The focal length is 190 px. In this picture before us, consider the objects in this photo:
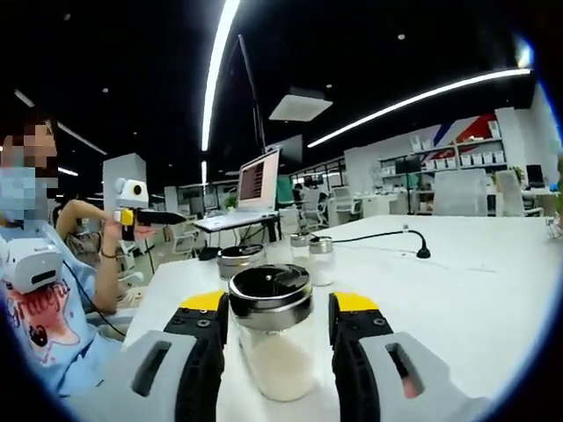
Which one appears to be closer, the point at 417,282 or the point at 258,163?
the point at 417,282

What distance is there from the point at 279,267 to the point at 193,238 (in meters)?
2.814

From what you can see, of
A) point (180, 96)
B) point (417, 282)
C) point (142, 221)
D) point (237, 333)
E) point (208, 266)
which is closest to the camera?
point (237, 333)

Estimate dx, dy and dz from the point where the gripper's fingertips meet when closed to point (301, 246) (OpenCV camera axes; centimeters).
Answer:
(3.4, 2.1, 26.0)

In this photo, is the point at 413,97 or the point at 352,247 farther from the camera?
the point at 413,97

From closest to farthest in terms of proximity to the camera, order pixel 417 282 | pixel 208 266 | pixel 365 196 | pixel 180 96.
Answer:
pixel 417 282 → pixel 208 266 → pixel 180 96 → pixel 365 196

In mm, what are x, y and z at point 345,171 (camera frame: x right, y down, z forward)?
(2090, -1236, 5591)

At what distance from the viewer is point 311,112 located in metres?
3.224

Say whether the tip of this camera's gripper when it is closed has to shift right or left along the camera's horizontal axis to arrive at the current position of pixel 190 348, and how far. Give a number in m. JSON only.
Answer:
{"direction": "left", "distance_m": 0.042}

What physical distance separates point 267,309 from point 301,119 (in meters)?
3.928

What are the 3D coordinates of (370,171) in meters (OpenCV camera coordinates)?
(2.674, -1.138, 4.919)

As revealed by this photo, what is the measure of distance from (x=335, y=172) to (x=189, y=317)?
232.16 inches

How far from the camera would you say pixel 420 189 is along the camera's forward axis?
3812 millimetres

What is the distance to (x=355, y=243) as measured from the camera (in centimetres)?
56.1

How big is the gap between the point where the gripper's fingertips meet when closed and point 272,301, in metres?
0.044

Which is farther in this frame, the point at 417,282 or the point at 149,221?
the point at 149,221

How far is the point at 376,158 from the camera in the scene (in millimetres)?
4750

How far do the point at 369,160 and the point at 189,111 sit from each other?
483.8 cm

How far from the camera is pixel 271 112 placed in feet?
10.443

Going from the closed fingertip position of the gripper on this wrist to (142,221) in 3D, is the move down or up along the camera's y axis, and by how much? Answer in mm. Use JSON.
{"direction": "up", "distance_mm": 31}

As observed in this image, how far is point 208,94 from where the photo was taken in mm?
2104

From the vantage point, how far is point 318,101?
2757mm

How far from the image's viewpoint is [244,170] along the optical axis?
920 mm

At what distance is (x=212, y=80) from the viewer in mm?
1807

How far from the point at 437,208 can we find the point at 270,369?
1.432m

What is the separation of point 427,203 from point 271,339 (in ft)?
16.923

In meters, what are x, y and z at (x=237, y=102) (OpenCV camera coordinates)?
(-0.167, -0.432, 0.638)
